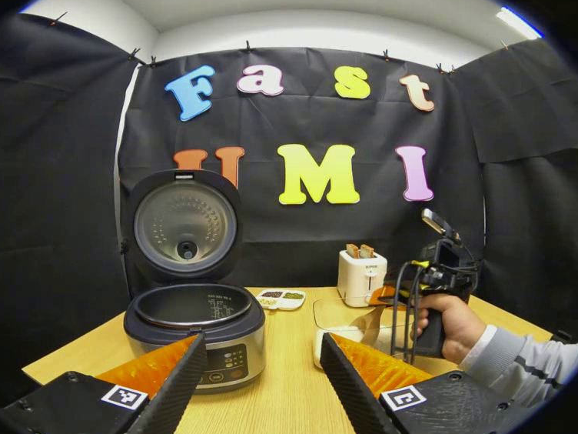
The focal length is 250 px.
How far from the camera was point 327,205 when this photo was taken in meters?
0.992

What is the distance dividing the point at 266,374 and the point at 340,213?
768 millimetres

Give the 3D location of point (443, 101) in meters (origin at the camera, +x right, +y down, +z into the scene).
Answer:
(0.765, -0.651, 0.902)

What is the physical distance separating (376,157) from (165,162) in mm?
917

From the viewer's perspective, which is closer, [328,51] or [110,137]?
[110,137]

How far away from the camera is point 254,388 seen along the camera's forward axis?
0.968 feet

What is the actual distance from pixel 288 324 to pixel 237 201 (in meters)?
0.368

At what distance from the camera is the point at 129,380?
6.6 cm

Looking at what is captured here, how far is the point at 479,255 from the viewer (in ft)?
2.708

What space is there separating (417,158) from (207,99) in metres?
0.991

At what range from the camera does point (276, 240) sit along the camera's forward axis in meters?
0.975

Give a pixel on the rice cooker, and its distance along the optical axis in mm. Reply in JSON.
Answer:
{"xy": [195, 322], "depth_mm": 276}

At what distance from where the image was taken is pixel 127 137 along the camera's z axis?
3.022 feet

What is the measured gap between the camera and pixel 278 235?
38.45 inches

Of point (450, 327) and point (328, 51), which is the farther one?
point (328, 51)

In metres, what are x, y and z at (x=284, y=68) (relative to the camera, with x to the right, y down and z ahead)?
(-0.007, -0.827, 0.995)

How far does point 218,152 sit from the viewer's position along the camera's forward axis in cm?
97.8

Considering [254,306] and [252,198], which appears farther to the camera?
[252,198]
